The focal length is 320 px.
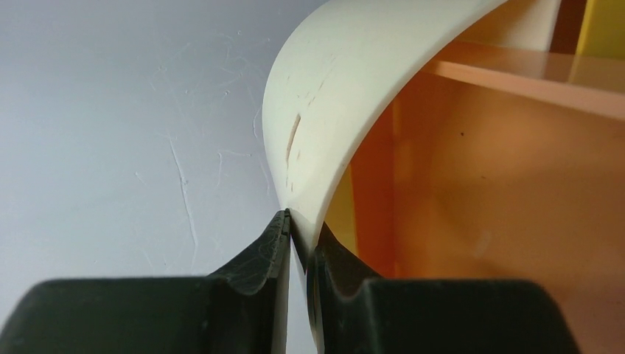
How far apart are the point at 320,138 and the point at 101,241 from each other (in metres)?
0.262

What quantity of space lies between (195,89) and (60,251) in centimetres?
18.9

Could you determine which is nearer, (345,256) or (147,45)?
(345,256)

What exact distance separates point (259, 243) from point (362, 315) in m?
0.075

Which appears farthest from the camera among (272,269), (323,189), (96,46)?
(96,46)

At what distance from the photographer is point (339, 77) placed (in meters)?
0.117

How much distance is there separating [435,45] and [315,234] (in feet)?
0.222

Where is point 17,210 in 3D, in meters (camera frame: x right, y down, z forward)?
(-0.248, 0.026, 0.270)

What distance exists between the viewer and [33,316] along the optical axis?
31 millimetres

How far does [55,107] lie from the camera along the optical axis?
0.285 metres

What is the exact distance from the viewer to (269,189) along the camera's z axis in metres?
0.327

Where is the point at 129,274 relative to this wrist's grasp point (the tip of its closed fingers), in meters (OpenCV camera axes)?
(-0.159, 0.068, 0.138)

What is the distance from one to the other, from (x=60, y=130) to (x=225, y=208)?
16.2 cm

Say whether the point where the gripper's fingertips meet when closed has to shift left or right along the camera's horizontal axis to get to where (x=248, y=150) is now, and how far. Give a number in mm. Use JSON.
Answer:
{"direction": "left", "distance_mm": 57}

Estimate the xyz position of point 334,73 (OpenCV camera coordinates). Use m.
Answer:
(0.011, -0.041, 0.122)

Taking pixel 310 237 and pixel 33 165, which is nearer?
pixel 310 237

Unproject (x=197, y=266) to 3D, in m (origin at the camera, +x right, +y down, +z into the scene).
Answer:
(-0.104, 0.082, 0.303)

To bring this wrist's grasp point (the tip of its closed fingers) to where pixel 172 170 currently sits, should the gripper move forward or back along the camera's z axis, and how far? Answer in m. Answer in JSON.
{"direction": "forward", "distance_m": 0.155}

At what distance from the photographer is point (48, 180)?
0.278 metres

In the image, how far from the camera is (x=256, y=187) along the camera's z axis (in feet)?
1.063

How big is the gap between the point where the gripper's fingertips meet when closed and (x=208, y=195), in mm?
187

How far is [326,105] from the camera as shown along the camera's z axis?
12.0 cm

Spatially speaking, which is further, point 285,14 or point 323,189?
point 285,14

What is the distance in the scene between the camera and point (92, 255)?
0.921 ft

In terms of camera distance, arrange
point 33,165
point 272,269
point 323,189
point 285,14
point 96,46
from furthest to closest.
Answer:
1. point 285,14
2. point 96,46
3. point 33,165
4. point 323,189
5. point 272,269

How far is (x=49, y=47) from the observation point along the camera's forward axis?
0.944 ft

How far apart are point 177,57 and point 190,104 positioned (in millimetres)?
49
